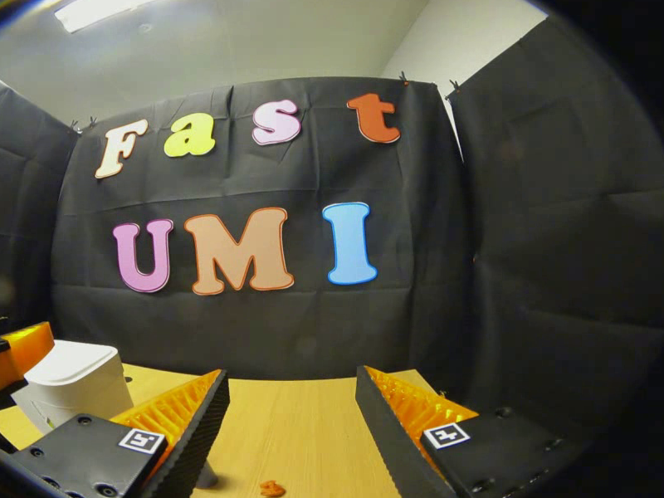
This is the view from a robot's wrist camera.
Who's closer to the camera, the surface at (168, 234) or the surface at (351, 71)? Format: JSON
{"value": "surface at (168, 234)"}
Depth estimate for the surface at (395, 241), please. I need it in cm. Format: JSON
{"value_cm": 87.7}
Do you think the surface at (218, 111) or the surface at (181, 356) is closer to the camera? Format: JSON
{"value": "surface at (181, 356)"}
Looking at this photo, what's the depth of the surface at (466, 331), in cm? Format: JSON
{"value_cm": 84.7}
